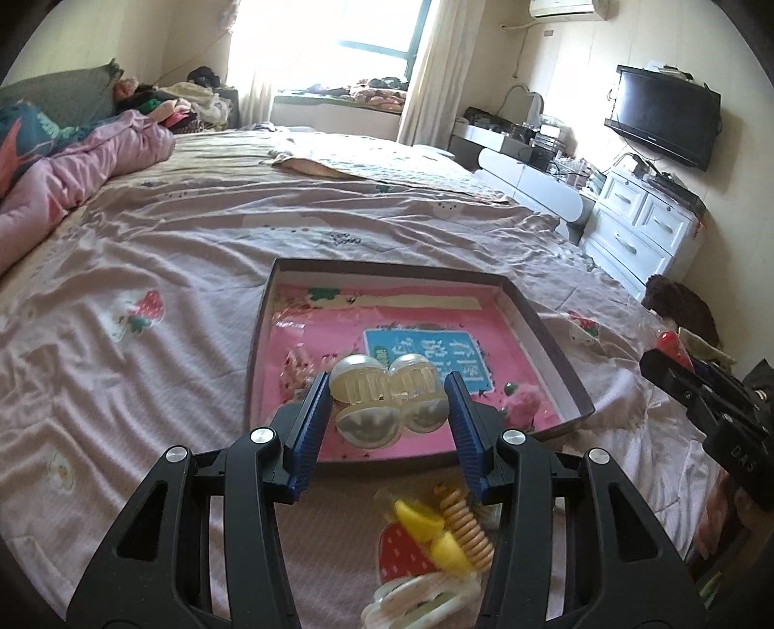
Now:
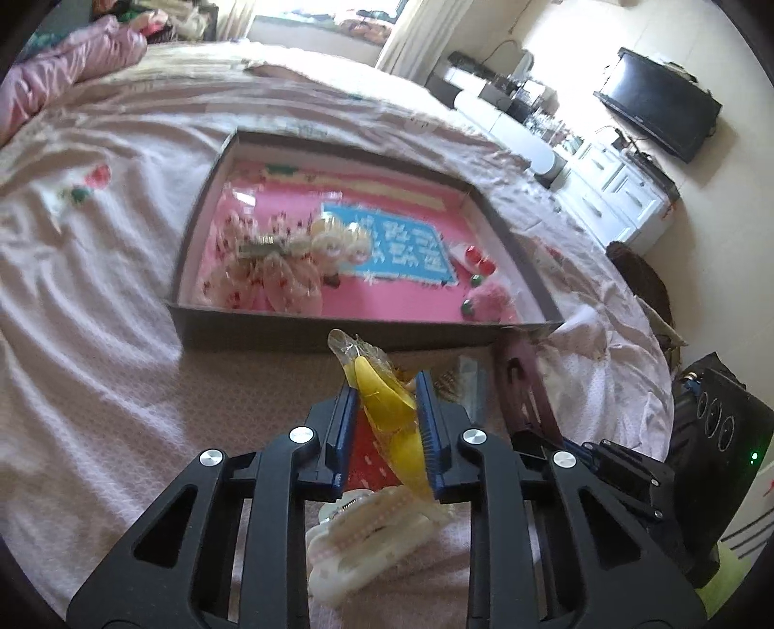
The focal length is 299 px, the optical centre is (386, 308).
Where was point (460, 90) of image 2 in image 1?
[482, 147]
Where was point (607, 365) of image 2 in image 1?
[645, 429]
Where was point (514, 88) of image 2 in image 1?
[531, 135]
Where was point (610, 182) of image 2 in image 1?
[639, 214]
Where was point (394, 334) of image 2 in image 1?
[436, 459]
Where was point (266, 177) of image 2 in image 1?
[310, 304]
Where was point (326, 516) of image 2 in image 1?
[379, 597]
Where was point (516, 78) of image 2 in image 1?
[531, 123]
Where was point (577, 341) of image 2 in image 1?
[612, 416]
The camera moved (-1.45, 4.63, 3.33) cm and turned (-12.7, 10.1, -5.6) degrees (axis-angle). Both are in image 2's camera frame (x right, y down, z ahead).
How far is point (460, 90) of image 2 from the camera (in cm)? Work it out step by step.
Same point in image 1: (482, 147)
Lens distortion: too large to triangulate
Depth by eye ≈ 188.4 cm
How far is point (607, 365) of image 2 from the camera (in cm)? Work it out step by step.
Same point in image 1: (645, 429)
Lens distortion: too large to triangulate
Depth by eye ≈ 29.3 cm
